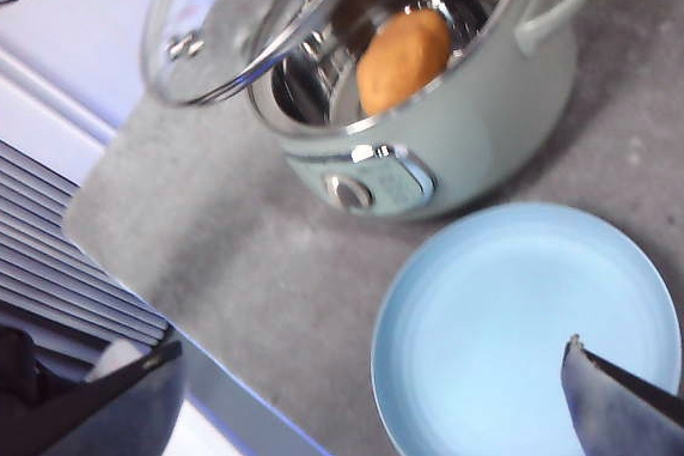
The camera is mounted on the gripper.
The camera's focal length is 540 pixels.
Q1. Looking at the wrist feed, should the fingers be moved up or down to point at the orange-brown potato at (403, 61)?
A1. up

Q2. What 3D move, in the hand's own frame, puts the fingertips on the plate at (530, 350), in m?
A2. right 0.103, then down 0.119, then forward 0.196

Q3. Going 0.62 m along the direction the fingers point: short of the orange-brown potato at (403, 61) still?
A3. No

